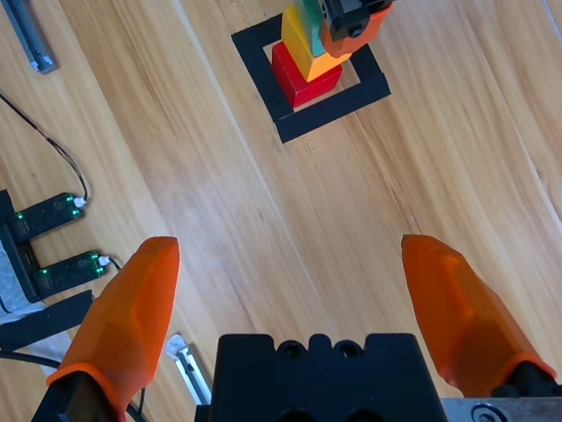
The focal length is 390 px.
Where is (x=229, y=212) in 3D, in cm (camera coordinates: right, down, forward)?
(-4.3, 0.2, 33.1)

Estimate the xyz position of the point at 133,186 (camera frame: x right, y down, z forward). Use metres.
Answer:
(-0.125, -0.021, 0.329)

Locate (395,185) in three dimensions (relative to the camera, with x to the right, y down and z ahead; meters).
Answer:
(0.098, -0.022, 0.336)

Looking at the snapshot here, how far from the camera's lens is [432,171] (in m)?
0.338

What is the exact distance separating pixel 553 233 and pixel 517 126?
0.099 metres

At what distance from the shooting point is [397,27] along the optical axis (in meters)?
0.340

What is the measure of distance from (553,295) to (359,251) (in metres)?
0.176

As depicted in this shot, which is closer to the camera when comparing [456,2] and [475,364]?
[475,364]

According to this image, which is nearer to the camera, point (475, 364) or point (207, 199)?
point (475, 364)

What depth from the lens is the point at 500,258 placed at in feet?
1.107

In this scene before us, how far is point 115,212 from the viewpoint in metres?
0.328

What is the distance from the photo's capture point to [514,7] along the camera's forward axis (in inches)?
13.51

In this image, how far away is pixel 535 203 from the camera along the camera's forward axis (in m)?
0.339

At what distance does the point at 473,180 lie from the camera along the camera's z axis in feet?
1.110

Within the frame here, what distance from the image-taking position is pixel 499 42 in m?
0.342

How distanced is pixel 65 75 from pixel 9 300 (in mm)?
191

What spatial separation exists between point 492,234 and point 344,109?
0.169m

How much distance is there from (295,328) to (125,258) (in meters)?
0.157

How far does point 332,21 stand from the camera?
0.168 meters

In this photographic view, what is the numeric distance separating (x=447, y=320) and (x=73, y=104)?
33.5cm
